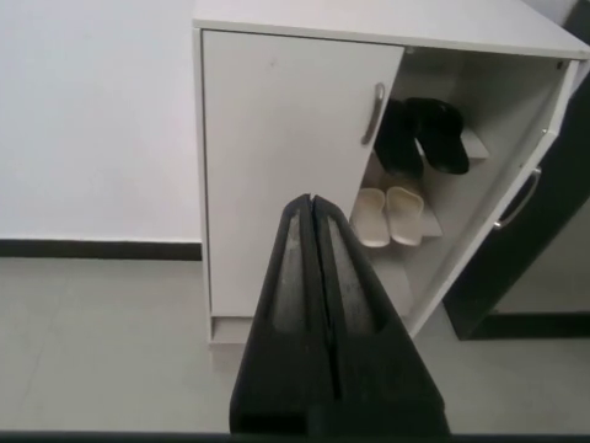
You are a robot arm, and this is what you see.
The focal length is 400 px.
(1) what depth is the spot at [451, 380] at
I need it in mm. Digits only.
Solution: 1159
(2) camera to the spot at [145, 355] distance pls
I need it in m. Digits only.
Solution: 1.075
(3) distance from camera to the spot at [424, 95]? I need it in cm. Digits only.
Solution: 97.8
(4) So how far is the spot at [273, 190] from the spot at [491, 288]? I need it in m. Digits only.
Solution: 0.731
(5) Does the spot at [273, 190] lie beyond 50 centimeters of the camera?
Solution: yes
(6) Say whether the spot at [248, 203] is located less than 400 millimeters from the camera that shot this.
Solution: no
